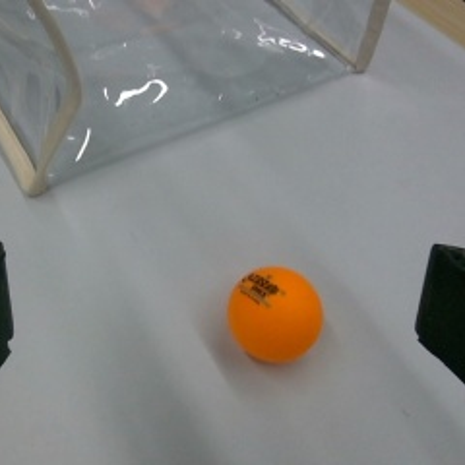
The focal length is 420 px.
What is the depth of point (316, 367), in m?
0.187
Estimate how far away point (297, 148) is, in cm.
25.7
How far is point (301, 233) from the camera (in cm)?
22.4
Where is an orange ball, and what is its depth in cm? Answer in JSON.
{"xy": [274, 314], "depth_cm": 16.1}
